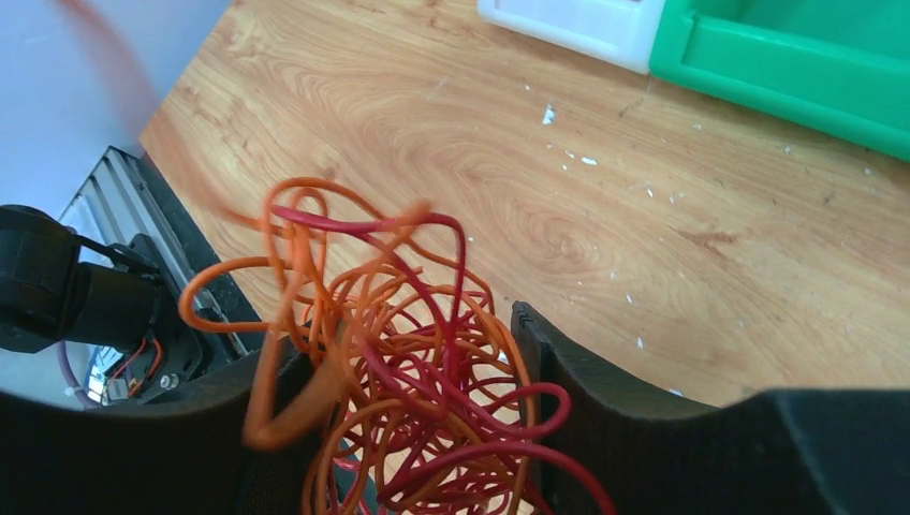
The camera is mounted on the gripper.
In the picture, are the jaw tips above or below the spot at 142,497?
Above
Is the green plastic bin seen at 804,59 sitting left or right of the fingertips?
Right
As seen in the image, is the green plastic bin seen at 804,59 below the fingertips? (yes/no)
No
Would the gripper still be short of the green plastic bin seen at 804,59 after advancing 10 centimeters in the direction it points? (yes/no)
No
